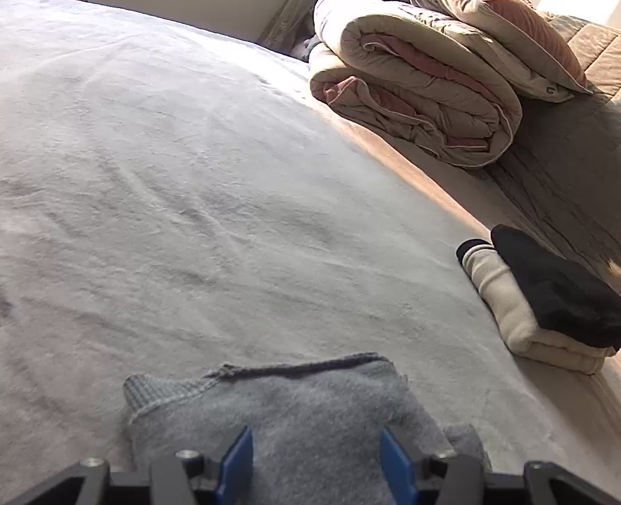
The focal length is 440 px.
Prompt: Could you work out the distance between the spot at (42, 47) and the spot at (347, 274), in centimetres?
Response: They're about 63.8 cm apart.

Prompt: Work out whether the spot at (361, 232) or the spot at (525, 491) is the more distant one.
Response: Probably the spot at (361, 232).

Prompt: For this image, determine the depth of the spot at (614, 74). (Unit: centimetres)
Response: Maybe 91.4 cm.

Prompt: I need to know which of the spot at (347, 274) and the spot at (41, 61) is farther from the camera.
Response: It's the spot at (41, 61).

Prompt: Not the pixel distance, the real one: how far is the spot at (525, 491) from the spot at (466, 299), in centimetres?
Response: 39.5 cm

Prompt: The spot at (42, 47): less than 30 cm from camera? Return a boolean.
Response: false

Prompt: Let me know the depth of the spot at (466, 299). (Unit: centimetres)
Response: About 45.5 cm from the camera.

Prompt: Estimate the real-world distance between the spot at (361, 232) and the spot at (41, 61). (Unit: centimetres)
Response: Straight line: 52.6 cm.

